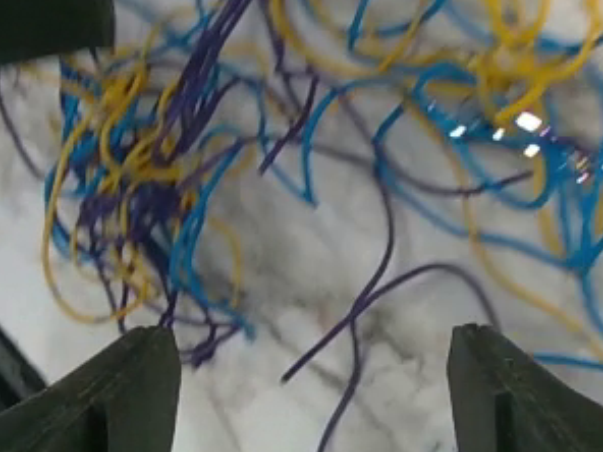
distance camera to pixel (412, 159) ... 217 mm.
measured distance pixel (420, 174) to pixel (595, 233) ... 49 mm.
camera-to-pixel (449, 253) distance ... 213 mm.
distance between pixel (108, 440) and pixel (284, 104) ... 146 mm.
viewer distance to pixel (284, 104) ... 235 mm.
